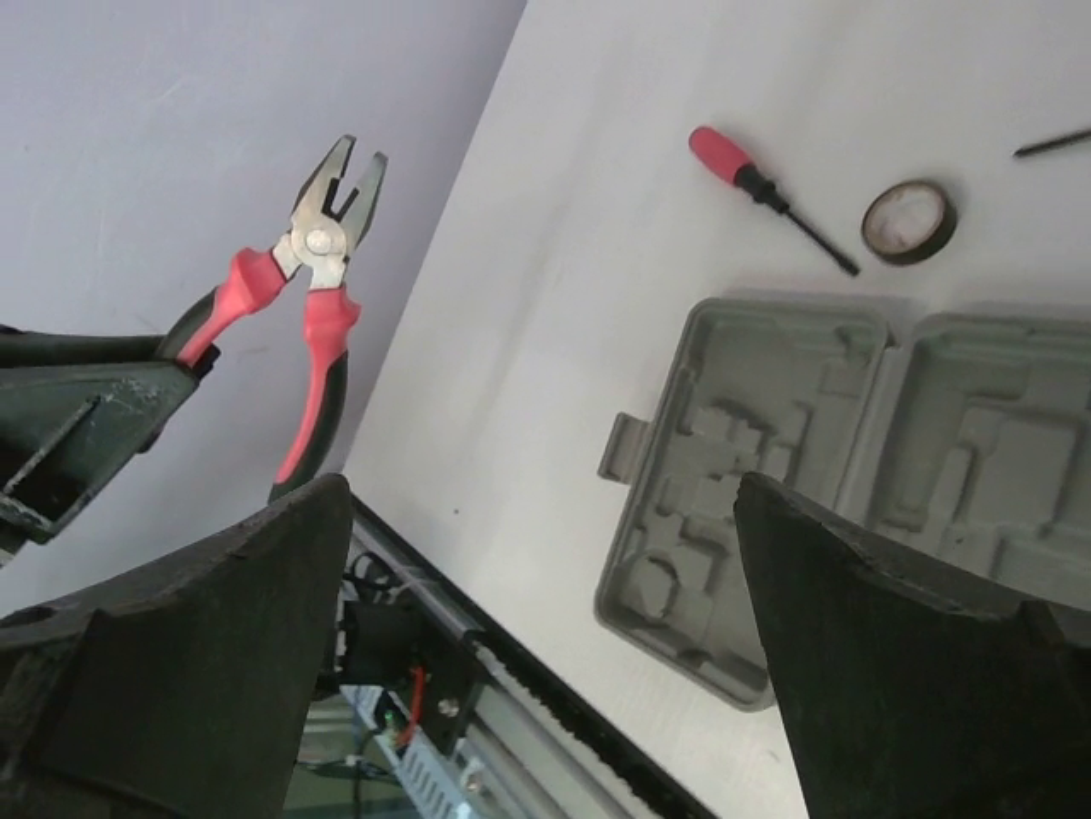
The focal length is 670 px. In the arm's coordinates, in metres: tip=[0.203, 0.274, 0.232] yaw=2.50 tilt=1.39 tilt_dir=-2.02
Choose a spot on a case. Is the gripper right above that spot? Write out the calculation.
Case: at (945, 442)
Where the gripper would land: (914, 586)
Offset right in the image ≈ 0.028 m
Offset up in the image ≈ 0.057 m
Image right, in the arm's axes = (cos(yaw), sin(yaw)) = (cos(2.50), sin(2.50)) = (-0.801, 0.598)
Image up, in the arm's axes = (-sin(yaw), cos(yaw)) = (-0.598, -0.801)
Move = offset right × image right + offset up × image up = 0.028 × (-0.801, 0.598) + 0.057 × (-0.598, -0.801) = (-0.057, -0.029) m
Goal = tip + move = (0.203, 0.274) + (-0.057, -0.029) = (0.146, 0.245) m
Length of the move = √((-0.057)² + (-0.029)²) = 0.064 m
Lined up (within 0.02 m)? 0.064 ≥ 0.02, so no
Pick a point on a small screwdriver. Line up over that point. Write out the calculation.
Small screwdriver: at (710, 145)
Where the gripper would land: (914, 586)
Offset right in the image ≈ -0.060 m
Offset up in the image ≈ 0.286 m
Image right, in the arm's axes = (cos(yaw), sin(yaw)) = (cos(2.50), sin(2.50)) = (-0.801, 0.598)
Image up, in the arm's axes = (-sin(yaw), cos(yaw)) = (-0.598, -0.801)
Move = offset right × image right + offset up × image up = -0.060 × (-0.801, 0.598) + 0.286 × (-0.598, -0.801) = (-0.123, -0.265) m
Goal = tip + move = (0.203, 0.274) + (-0.123, -0.265) = (0.080, 0.009) m
Length of the move = √((-0.123)² + (-0.265)²) = 0.292 m
Lined up before moving (within 0.02 m)? 0.292 ≥ 0.02, so no
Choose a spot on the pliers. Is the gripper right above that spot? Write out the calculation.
Pliers: at (324, 234)
Where the gripper would land: (914, 586)
Offset right in the image ≈ -0.092 m
Offset up in the image ≈ 0.110 m
Image right, in the arm's axes = (cos(yaw), sin(yaw)) = (cos(2.50), sin(2.50)) = (-0.801, 0.598)
Image up, in the arm's axes = (-sin(yaw), cos(yaw)) = (-0.598, -0.801)
Move = offset right × image right + offset up × image up = -0.092 × (-0.801, 0.598) + 0.110 × (-0.598, -0.801) = (0.008, -0.143) m
Goal = tip + move = (0.203, 0.274) + (0.008, -0.143) = (0.211, 0.131) m
Length of the move = √(0.008² + (-0.143)²) = 0.143 m
Lined up (within 0.02 m)? 0.143 ≥ 0.02, so no
